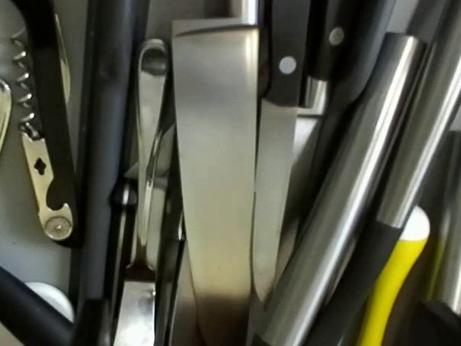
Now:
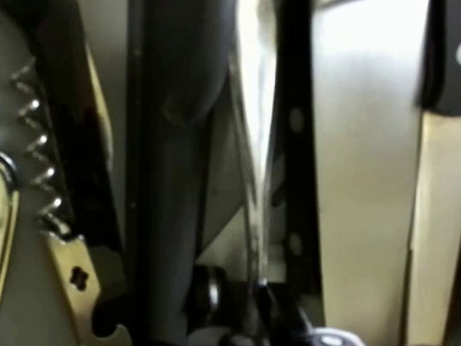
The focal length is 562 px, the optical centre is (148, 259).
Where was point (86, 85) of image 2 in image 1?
[55, 46]
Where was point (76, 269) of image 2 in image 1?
[38, 160]
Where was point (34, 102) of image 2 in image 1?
[23, 53]
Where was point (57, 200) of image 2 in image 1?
[32, 114]
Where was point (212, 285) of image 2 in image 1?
[126, 189]
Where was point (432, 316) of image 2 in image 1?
[269, 236]
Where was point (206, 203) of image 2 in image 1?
[129, 135]
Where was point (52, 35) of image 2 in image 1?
[37, 16]
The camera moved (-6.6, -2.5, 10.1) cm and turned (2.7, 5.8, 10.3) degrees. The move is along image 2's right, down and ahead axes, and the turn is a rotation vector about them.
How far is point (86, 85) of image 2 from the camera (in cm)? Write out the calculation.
Match in image 1: (55, 46)
Lens distortion: small
Corrected for the turn = (55, 46) rotated by (-2.7, -5.8, -10.3) degrees = (-37, 96)
Disparity in x = -37 - 86 = -123 px
Pixels from centre = -37 - 148 = -185 px
Depth = (focal length * move right - pixels from centre * move ahead) / disparity = (562 * (-6.6) - (-185) * 10.1) / (-123) = (-3709.2 - (-1868.5)) / (-123) = -1840.7 / (-123) = 15.0 cm
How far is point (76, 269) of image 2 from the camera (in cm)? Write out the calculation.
Match in image 1: (38, 160)
Lens distortion: small
Corrected for the turn = (38, 160) rotated by (-2.7, -5.8, -10.3) degrees = (-35, 211)
Disparity in x = -35 - 76 = -111 px
Pixels from centre = -35 - 148 = -183 px
Depth = (focal length * move right - pixels from centre * move ahead) / disparity = (562 * (-6.6) - (-183) * 10.1) / (-111) = (-3709.2 - (-1848.3)) / (-111) = -1860.9 / (-111) = 16.8 cm
